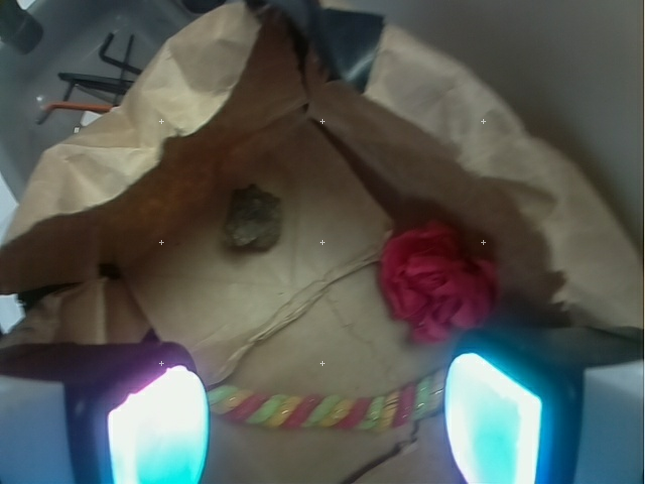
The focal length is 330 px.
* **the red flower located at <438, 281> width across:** 6cm
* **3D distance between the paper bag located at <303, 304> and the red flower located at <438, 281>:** 8cm
